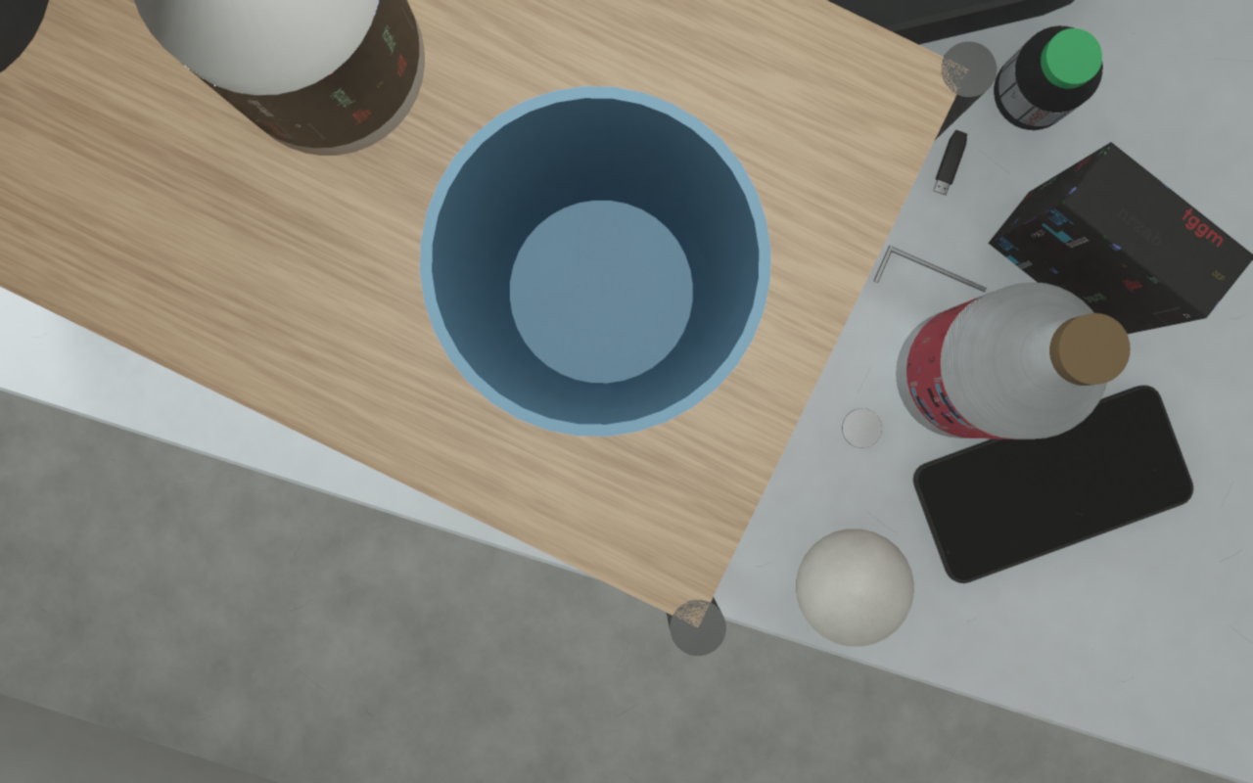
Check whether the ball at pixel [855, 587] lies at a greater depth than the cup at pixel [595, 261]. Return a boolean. True
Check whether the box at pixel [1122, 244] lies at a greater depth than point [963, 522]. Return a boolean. False
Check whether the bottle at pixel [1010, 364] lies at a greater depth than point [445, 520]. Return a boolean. False
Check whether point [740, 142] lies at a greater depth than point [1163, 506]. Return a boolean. False
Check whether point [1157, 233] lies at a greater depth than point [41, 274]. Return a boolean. True
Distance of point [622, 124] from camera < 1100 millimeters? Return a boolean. True
